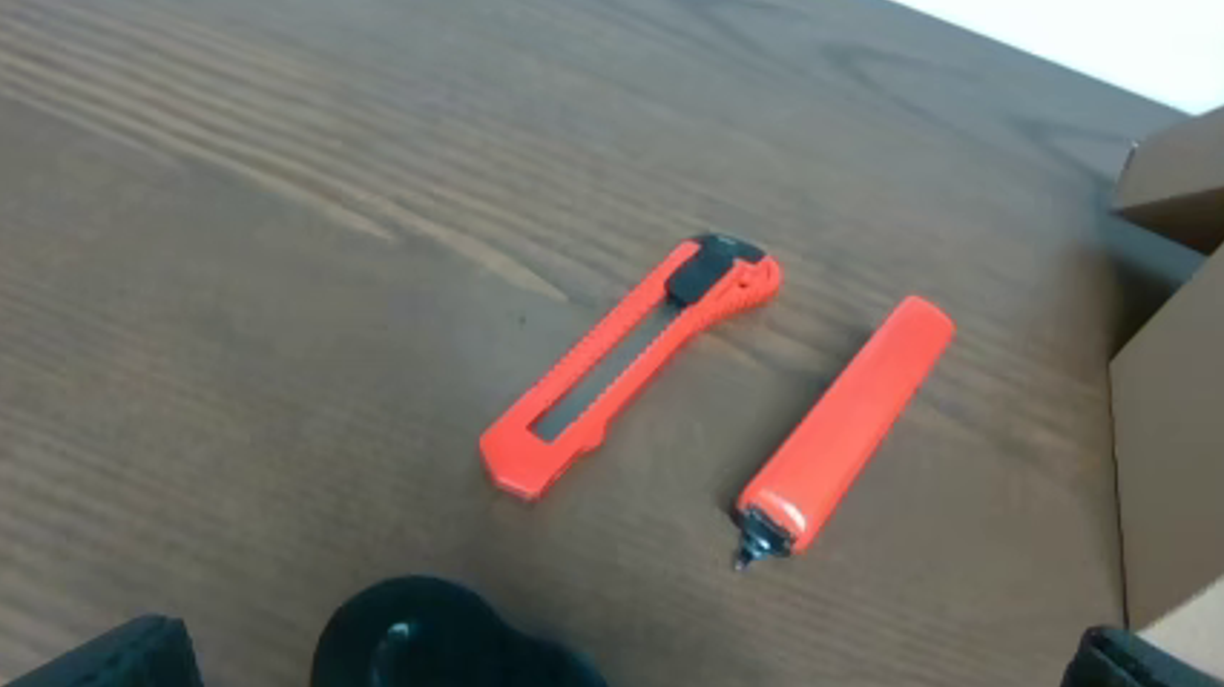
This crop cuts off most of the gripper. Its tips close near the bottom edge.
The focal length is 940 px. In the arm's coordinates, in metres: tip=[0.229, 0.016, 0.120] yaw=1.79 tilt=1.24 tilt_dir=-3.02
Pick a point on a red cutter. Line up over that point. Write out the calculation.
Red cutter: at (716, 274)
Going straight down, the gripper lands: below the picture
Offset right in the picture ≈ 0.066 m
Offset up in the picture ≈ 0.203 m
Picture right, in the arm's axes = (cos(yaw), sin(yaw)) = (cos(1.79), sin(1.79)) = (-0.217, 0.976)
Picture up, in the arm's axes = (-sin(yaw), cos(yaw)) = (-0.976, -0.217)
Move = offset right × picture right + offset up × picture up = 0.066 × (-0.217, 0.976) + 0.203 × (-0.976, -0.217) = (-0.212, 0.020) m
Goal = tip + move = (0.229, 0.016) + (-0.212, 0.020) = (0.017, 0.036) m
Length of the move = √((-0.212)² + 0.020²) = 0.213 m
Lined up before the move (within 0.02 m)? 0.213 ≥ 0.02, so no
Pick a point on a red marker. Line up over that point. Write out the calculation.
Red marker: at (780, 513)
Going straight down, the gripper lands: below the picture
Offset right in the picture ≈ 0.074 m
Offset up in the picture ≈ 0.101 m
Picture right, in the arm's axes = (cos(yaw), sin(yaw)) = (cos(1.79), sin(1.79)) = (-0.217, 0.976)
Picture up, in the arm's axes = (-sin(yaw), cos(yaw)) = (-0.976, -0.217)
Move = offset right × picture right + offset up × picture up = 0.074 × (-0.217, 0.976) + 0.101 × (-0.976, -0.217) = (-0.115, 0.050) m
Goal = tip + move = (0.229, 0.016) + (-0.115, 0.050) = (0.114, 0.066) m
Length of the move = √((-0.115)² + 0.050²) = 0.125 m
Lined up before the move (within 0.02 m)? 0.125 ≥ 0.02, so no
